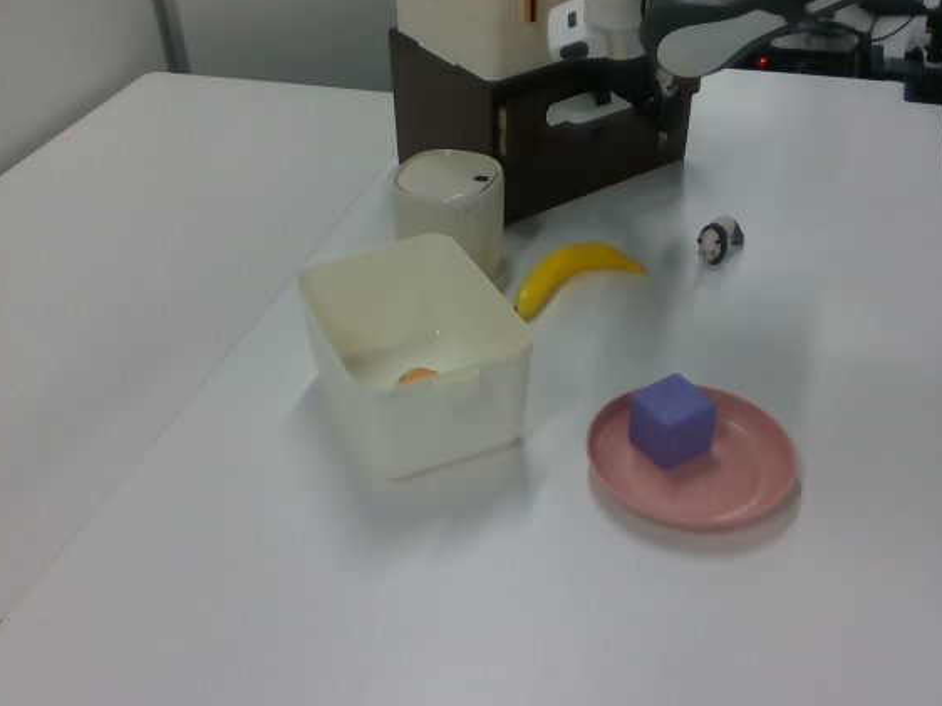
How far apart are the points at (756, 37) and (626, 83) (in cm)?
22.7
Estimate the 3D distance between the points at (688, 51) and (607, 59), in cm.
18.6
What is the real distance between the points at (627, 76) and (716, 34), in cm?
20.9
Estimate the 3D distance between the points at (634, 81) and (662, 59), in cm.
17.0
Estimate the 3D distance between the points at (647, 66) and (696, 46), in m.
0.19
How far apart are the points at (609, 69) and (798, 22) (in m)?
0.26
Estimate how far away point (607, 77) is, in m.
1.20
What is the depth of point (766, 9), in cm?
94.8
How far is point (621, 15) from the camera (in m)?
1.09
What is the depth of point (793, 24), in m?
0.96
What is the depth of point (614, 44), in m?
1.13
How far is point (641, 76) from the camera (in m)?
1.18
